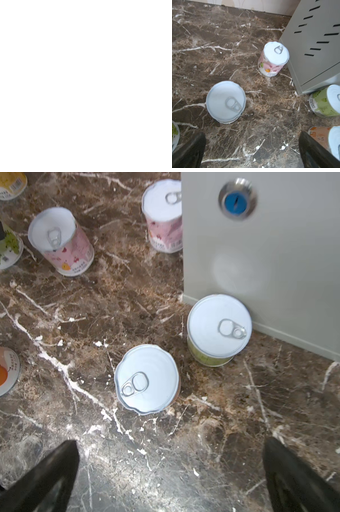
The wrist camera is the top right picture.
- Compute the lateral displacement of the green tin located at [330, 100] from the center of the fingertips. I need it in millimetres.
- Laterally, the green tin located at [330, 100] lies away from the gripper tips by 202 mm to the right.
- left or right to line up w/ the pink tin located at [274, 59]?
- Aligning the TCP with the pink tin located at [274, 59] requires a shift to the right.
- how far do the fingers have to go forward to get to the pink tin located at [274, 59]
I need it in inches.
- Projected onto the approach axis, the distance from the fingertips to the pink tin located at [274, 59] comes to 7.3 in.
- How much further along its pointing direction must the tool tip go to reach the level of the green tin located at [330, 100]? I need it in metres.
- Measured along the approach axis, the fingertips are short of the green tin located at [330, 100] by 0.130 m.
